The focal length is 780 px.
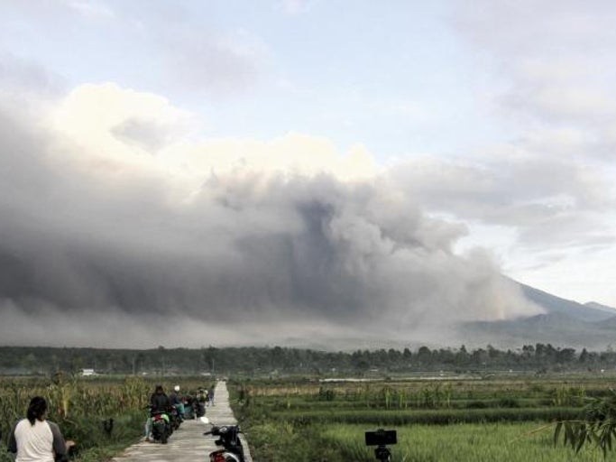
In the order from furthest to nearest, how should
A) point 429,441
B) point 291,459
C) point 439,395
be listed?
point 439,395 > point 429,441 > point 291,459

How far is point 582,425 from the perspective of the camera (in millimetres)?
4608

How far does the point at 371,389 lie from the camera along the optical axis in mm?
79876

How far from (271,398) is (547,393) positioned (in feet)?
74.4

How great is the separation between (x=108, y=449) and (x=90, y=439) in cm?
125

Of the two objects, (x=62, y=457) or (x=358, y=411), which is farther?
(x=358, y=411)

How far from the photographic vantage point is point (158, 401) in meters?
23.4

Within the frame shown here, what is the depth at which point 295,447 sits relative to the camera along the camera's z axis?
64.7 ft

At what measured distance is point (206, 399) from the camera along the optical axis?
47053 millimetres

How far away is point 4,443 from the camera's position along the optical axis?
61.0 ft

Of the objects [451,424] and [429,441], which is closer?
[429,441]

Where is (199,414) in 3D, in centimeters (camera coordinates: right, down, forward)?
(-503, 855, 3589)

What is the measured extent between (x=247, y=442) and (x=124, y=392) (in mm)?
17922

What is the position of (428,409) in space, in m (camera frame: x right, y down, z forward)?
(7.07, 10.50, 46.31)

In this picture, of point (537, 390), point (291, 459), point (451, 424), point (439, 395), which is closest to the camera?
point (291, 459)

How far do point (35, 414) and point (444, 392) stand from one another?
6540 cm

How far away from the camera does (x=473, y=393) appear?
6649 cm

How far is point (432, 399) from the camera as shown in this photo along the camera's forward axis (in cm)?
5162

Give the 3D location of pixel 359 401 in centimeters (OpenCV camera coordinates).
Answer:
(357, 1191, 5475)

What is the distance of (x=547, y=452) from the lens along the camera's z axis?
18887mm

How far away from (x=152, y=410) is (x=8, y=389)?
37.1ft

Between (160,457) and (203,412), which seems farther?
(203,412)

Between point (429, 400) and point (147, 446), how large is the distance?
30.7 meters
